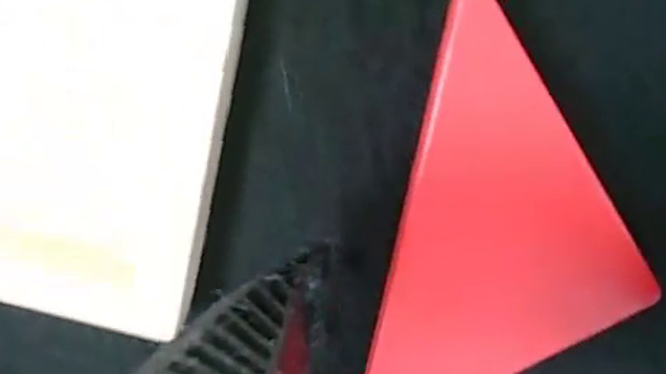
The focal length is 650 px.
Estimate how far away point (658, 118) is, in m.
0.117
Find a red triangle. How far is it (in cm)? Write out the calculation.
Pixel: (518, 262)
Edge pixels: (406, 203), (641, 257)
Span in the image = √((641 - 406)² + (257 - 203)²) = 241 px
Physical span ≈ 4.4 cm
Depth = focal length × physical span / span in the image = 650 × 4.4 / 241 = 11.9 cm
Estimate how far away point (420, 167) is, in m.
0.113
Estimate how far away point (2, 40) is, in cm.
11.6
